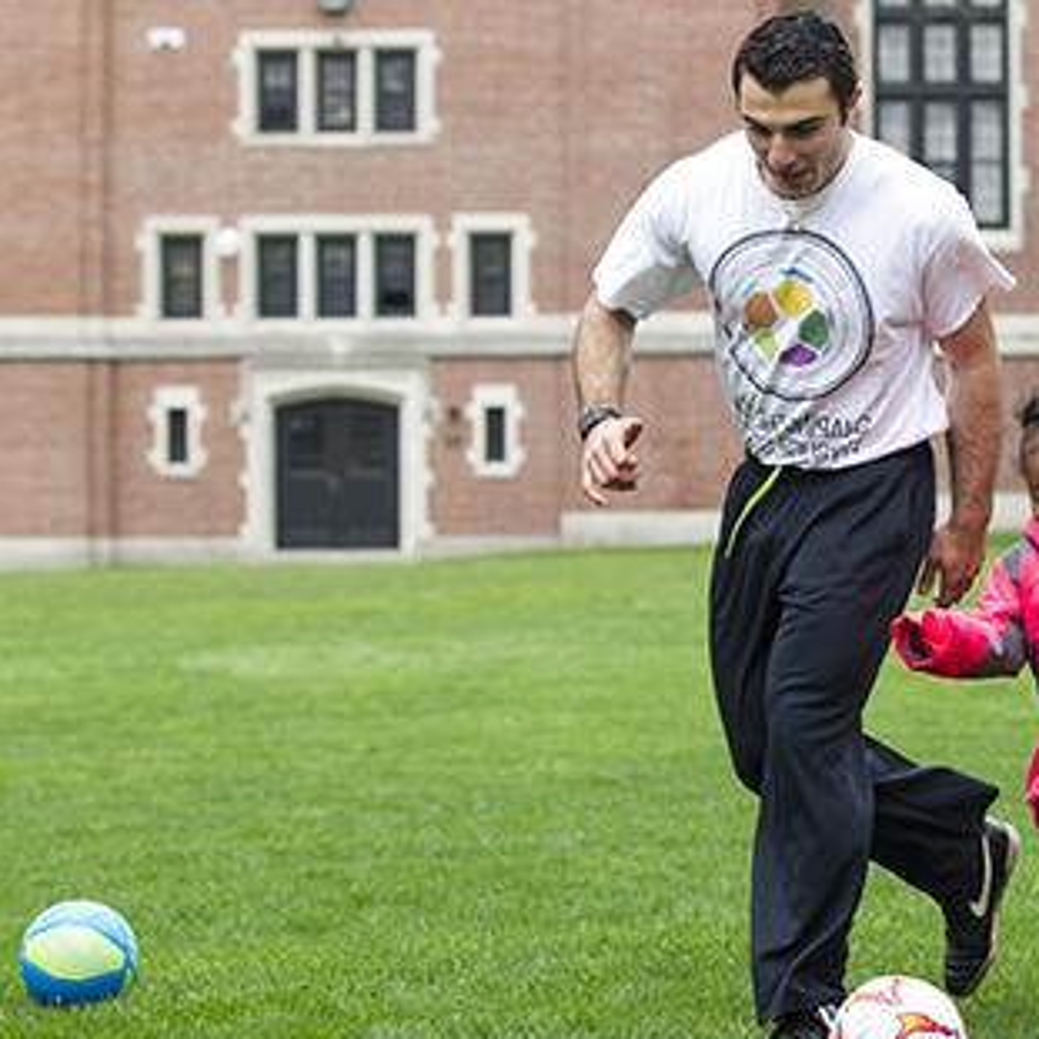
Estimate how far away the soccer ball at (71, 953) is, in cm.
663.3
